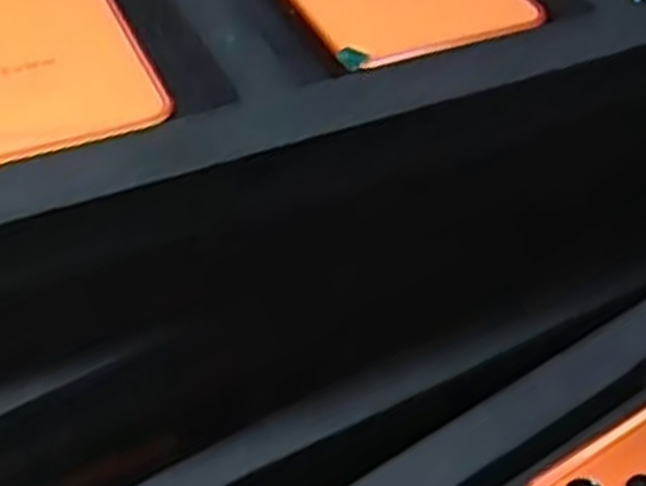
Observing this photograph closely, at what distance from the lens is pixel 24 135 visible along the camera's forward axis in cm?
28.2

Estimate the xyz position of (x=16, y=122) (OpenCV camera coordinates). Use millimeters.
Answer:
(-83, -33, 286)

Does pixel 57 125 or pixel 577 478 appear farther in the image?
pixel 577 478

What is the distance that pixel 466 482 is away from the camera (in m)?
0.344

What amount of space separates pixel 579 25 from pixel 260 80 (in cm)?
10.3

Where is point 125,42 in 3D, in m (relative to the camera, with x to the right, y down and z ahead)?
(-0.059, -0.059, 0.310)

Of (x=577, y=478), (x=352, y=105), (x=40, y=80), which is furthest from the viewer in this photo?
(x=577, y=478)

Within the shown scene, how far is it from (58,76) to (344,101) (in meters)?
0.086

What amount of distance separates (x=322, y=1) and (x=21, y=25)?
92 mm

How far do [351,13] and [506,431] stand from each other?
0.493 ft

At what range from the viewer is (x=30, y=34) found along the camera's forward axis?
1.027 ft

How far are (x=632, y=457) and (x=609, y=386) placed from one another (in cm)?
3.2

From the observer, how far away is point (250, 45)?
29.6cm

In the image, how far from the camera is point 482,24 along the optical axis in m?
0.319

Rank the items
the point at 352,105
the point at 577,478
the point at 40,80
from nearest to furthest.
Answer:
the point at 352,105
the point at 40,80
the point at 577,478

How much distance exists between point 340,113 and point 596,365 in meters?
0.165

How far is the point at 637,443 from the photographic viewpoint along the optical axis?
0.359 m

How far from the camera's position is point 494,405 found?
1.192ft

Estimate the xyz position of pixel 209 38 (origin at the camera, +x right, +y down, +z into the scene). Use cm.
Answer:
(-3.2, -5.8, 29.5)

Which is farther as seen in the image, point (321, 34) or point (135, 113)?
point (321, 34)

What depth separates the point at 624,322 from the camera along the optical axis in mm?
385

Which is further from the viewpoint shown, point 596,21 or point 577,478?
point 577,478

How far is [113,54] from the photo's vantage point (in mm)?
305
